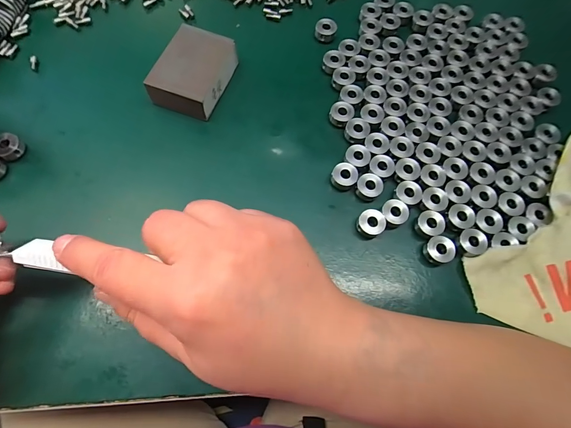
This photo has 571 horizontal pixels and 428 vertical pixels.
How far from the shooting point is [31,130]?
26.1 cm

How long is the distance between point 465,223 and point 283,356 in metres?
0.181

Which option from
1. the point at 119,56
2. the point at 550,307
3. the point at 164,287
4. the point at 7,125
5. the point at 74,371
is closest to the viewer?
the point at 164,287

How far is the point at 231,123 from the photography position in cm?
27.2

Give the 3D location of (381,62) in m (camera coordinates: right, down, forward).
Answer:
(0.086, -0.136, 0.292)

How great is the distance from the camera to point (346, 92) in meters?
0.278

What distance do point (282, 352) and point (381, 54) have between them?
0.887 ft

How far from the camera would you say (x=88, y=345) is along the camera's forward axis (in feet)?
0.684

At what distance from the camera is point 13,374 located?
20.3cm

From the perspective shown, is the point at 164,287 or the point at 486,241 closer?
the point at 164,287

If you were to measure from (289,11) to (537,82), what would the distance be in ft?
0.790

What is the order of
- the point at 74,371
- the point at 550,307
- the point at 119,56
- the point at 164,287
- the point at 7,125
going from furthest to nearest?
the point at 119,56, the point at 7,125, the point at 550,307, the point at 74,371, the point at 164,287

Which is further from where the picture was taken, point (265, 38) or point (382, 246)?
point (265, 38)

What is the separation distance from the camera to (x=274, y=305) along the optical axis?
13.6 cm

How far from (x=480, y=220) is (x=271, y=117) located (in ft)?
0.606

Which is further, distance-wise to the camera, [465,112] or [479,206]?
[465,112]

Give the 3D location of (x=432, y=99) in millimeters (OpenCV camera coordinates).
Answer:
(126, -98, 279)

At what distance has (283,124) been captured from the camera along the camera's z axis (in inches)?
10.78

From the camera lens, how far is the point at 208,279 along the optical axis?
12.7cm

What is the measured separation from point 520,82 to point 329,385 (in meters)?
0.307

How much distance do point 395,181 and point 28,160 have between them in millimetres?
290

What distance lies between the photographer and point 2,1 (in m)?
0.279

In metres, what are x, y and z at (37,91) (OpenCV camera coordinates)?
(-0.209, -0.103, 0.273)
